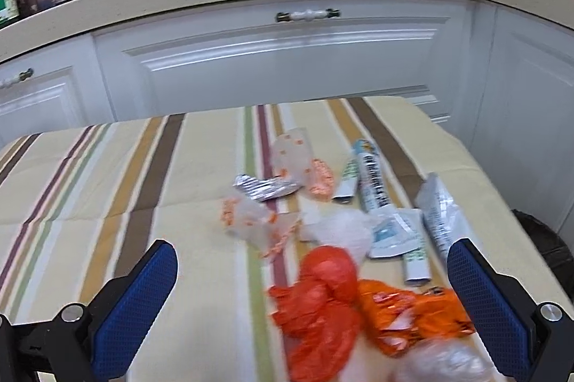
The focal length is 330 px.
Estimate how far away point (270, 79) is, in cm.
60.7
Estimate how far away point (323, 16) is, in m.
0.546
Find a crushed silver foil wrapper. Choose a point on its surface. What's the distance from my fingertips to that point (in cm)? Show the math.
Where the fingertips would meet: at (312, 237), depth ~ 13.1 cm
Crushed silver foil wrapper: at (257, 188), depth ~ 31.4 cm
Forward = object depth - fingertip depth = 31.4 - 13.1 = 18.3 cm
Right of the fingertips ~ -5.4 cm
Down from the fingertips ~ 0.1 cm
Distance = sqrt(forward**2 + right**2 + down**2) = sqrt(18.3**2 + (-5.4)**2 + 0.1**2) = 19.1 cm
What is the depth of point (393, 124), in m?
0.446
